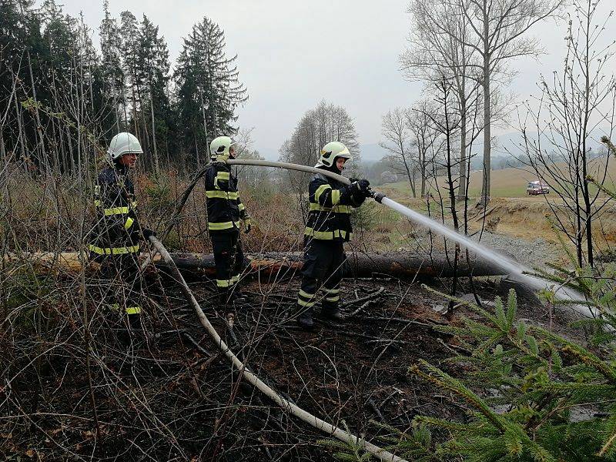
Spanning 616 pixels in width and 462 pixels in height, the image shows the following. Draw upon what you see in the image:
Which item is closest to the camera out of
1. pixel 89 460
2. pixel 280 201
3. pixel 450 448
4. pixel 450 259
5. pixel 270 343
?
pixel 450 448

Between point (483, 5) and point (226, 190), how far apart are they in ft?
70.1

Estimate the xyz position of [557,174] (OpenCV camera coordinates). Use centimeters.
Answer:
(279, -63, 449)

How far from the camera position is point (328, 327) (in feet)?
15.4

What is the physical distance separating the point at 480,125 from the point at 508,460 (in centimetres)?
412

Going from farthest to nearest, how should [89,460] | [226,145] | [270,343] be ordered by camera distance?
[226,145]
[270,343]
[89,460]

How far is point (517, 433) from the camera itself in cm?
123

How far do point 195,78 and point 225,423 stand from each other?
30.4 meters

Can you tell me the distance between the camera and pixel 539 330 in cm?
169

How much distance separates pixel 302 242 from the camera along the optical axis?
8984 mm

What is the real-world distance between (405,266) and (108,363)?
4.47m

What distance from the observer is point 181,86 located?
2983 centimetres

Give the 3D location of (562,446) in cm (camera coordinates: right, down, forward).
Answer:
(88, 74, 139)

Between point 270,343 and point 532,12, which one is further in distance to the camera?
point 532,12

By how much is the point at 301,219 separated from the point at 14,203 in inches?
269

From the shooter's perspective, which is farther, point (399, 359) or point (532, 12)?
point (532, 12)

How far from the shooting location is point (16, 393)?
104 inches

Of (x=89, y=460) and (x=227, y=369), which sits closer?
(x=89, y=460)

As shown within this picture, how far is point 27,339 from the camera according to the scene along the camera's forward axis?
2635 millimetres

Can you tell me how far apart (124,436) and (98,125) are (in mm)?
2085

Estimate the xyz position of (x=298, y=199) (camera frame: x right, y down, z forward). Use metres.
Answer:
(-0.26, -0.85, 10.91)

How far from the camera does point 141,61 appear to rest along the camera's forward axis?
93.4 ft

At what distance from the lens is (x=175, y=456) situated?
2.32 metres
